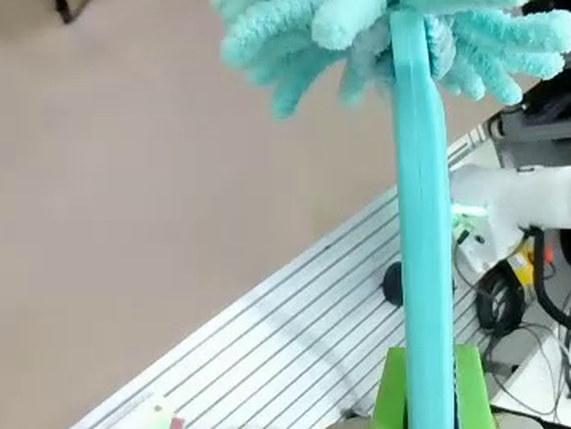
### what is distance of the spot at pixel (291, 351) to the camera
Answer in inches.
35.7 in

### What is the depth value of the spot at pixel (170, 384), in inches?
31.2 in

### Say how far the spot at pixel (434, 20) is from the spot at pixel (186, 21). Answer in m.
0.585 m

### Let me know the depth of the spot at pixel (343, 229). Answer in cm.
96.3 cm

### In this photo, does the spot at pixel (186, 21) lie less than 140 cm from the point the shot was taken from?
Yes

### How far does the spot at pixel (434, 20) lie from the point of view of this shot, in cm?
11.4 cm

